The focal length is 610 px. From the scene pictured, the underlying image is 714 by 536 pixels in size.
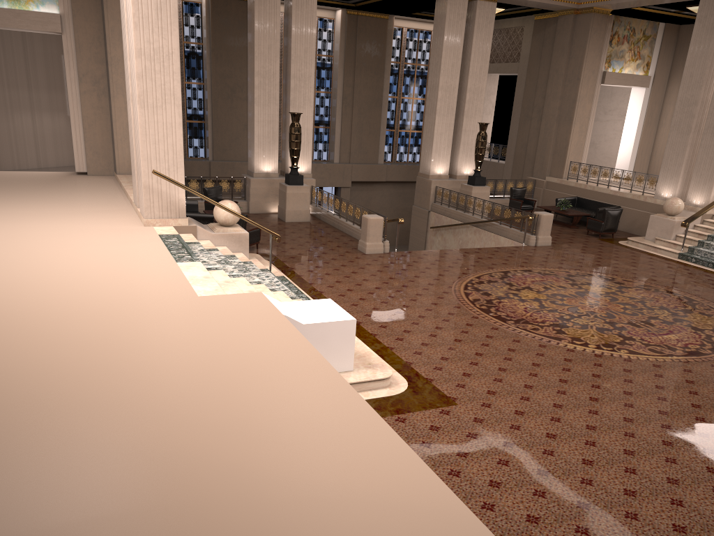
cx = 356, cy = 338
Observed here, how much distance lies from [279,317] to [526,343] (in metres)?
4.18

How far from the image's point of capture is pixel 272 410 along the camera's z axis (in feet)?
15.5

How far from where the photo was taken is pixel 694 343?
9.65 metres

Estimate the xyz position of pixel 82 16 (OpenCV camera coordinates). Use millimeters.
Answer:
(-6461, -7579, 14465)

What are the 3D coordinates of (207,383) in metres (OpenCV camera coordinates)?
(-1.24, 0.37, 5.10)

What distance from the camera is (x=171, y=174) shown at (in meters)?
10.4

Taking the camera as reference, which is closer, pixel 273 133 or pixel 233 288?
pixel 233 288

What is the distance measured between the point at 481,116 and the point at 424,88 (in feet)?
25.3

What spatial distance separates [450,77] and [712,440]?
15.2 meters

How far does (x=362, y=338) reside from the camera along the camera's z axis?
892cm

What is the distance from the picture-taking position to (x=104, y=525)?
3.39 m

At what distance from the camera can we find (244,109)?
23100 mm

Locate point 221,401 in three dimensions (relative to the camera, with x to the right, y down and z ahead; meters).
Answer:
(-1.06, 0.49, 4.82)

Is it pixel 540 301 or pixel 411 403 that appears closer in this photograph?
pixel 411 403

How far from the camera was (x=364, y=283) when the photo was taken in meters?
11.6

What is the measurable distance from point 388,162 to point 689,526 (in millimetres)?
23507

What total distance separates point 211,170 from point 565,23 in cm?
1327

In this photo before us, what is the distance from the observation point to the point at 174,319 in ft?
21.1

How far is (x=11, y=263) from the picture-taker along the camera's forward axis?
7983 millimetres

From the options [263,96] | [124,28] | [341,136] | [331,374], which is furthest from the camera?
[341,136]

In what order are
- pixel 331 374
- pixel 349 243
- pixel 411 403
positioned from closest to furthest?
pixel 331 374, pixel 411 403, pixel 349 243

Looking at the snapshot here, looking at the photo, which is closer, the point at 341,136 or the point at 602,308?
the point at 602,308

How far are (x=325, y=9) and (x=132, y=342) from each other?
21.9 metres
